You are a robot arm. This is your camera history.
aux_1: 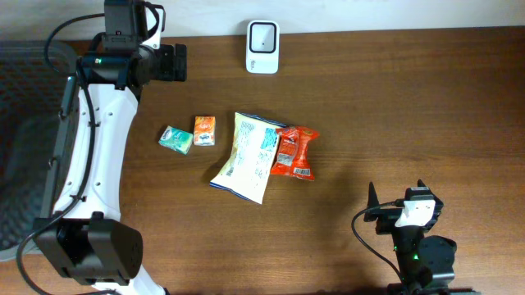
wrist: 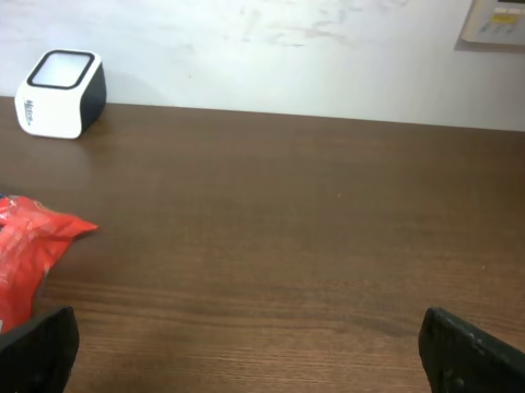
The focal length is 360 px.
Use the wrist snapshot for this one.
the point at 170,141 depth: 0.504 m
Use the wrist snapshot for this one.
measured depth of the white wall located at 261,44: 0.552 m
